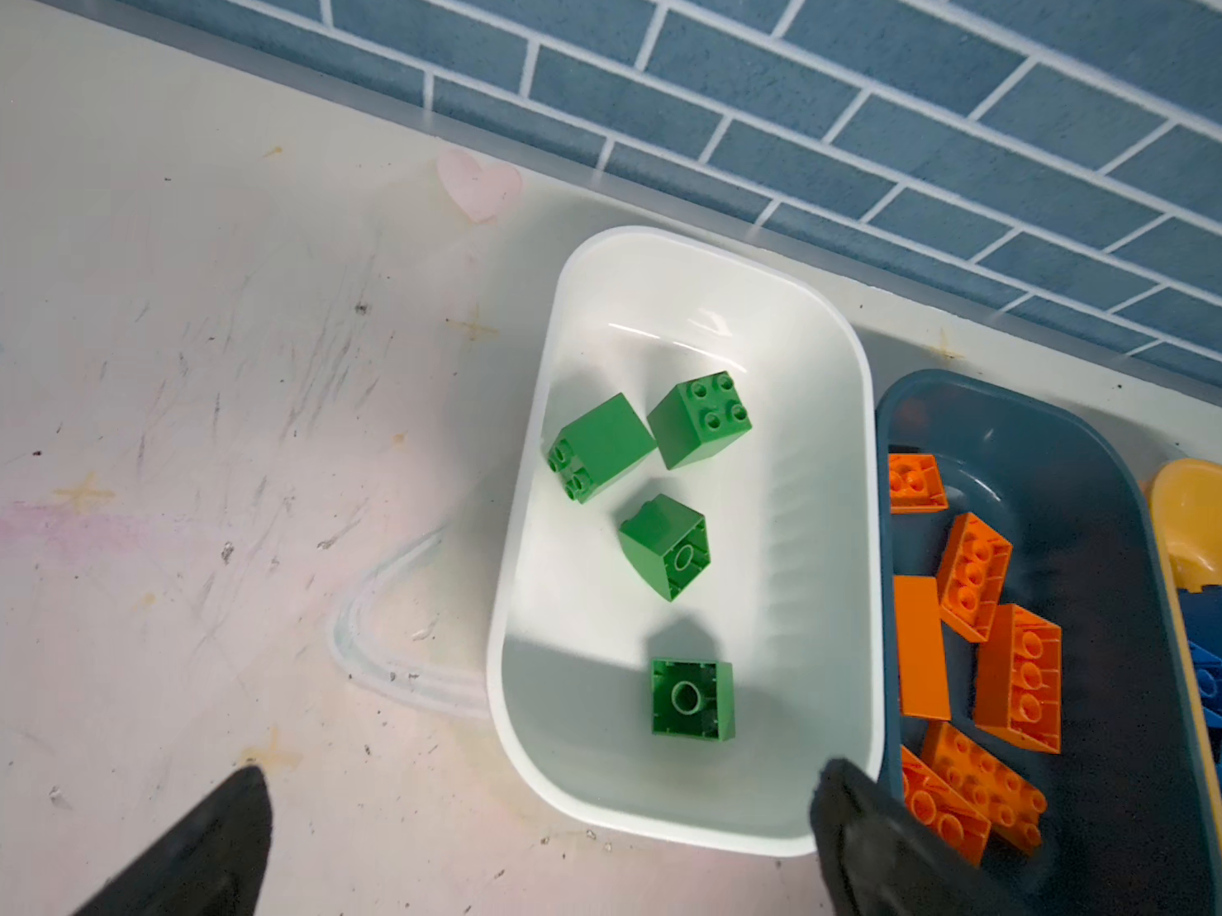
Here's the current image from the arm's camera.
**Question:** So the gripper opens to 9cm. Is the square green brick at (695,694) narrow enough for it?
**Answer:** yep

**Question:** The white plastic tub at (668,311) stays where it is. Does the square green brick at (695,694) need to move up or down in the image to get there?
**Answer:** up

